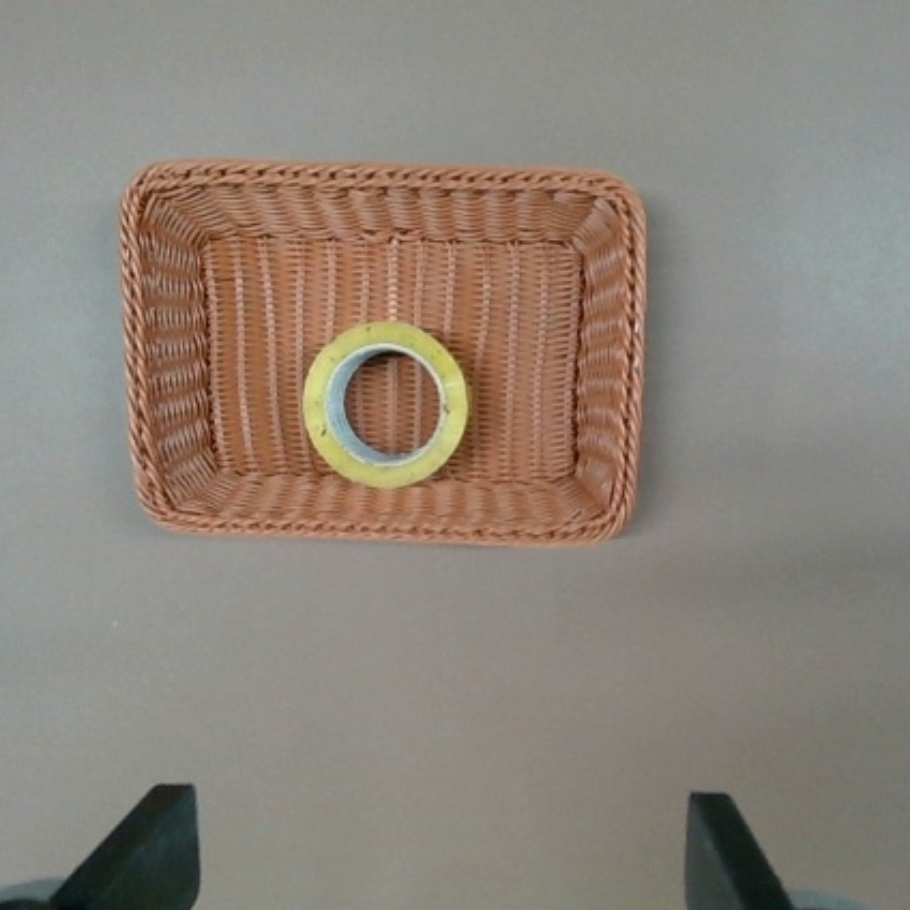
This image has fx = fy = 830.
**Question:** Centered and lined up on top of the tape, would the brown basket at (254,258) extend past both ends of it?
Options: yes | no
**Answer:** yes

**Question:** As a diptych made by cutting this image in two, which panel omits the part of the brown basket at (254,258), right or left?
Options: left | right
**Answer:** right

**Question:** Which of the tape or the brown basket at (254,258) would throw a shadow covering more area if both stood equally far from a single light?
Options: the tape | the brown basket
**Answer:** the brown basket

